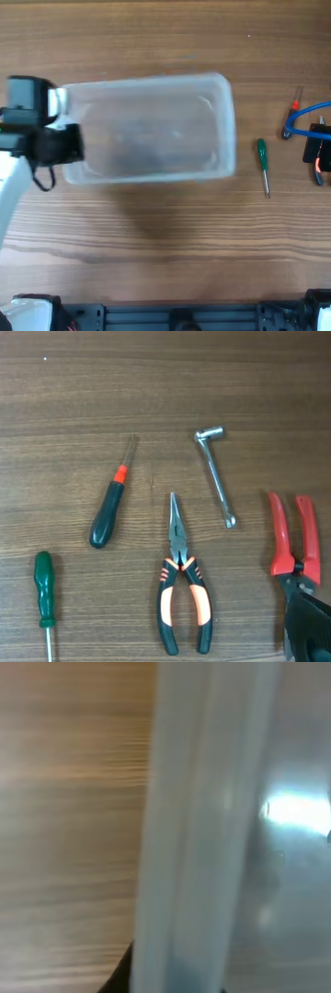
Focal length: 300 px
1. What is the projected distance from the fingertips to the black-and-red screwdriver at (108, 506) along the approach direction?
8.5 inches
2. The small metal wrench at (221, 495) within 20 inches of the fingers' ends? Reply YES or NO.
YES
3. how much to nudge the hand left or right for the black-and-red screwdriver at (108, 506)
Left by 1.4 inches
